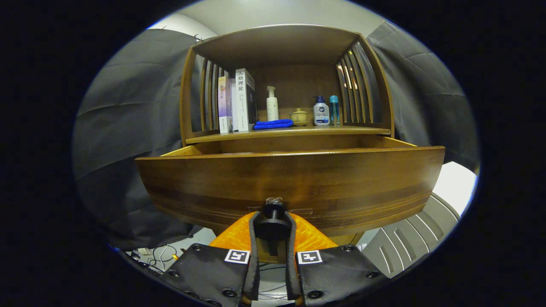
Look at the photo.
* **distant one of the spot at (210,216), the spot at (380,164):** spot at (210,216)
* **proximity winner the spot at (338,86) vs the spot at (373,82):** spot at (373,82)
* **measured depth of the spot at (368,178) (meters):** 0.128
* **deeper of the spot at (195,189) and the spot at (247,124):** spot at (247,124)
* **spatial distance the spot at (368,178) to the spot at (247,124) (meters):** 0.405
